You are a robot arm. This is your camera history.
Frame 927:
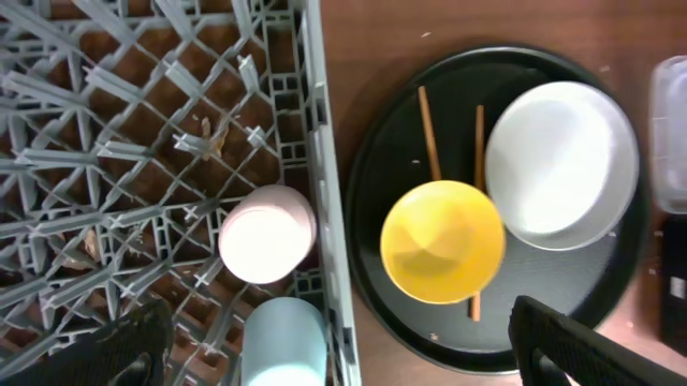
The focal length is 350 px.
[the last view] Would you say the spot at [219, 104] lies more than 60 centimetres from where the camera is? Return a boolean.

false

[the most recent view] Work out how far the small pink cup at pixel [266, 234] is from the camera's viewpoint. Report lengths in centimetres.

23.9 centimetres

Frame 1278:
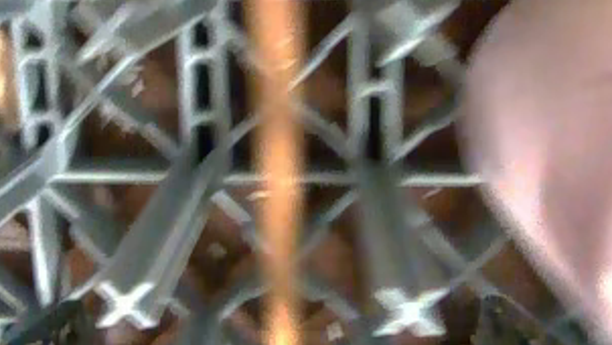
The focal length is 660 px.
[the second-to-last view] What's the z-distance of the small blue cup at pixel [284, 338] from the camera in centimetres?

26.1 centimetres

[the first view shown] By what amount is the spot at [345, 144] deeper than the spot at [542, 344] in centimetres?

28.3 centimetres

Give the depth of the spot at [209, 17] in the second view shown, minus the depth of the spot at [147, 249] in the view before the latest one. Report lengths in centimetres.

-15.2 centimetres

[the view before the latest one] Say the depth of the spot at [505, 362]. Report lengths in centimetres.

39.5 centimetres

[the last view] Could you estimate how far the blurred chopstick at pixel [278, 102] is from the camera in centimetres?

19.2 centimetres

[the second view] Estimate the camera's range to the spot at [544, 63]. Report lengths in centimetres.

12.8 centimetres

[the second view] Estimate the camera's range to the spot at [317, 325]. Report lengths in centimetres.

22.3 centimetres

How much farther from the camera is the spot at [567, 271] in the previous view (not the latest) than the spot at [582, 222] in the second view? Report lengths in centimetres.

31.1 centimetres

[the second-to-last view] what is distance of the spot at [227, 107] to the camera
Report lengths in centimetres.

34.2 centimetres

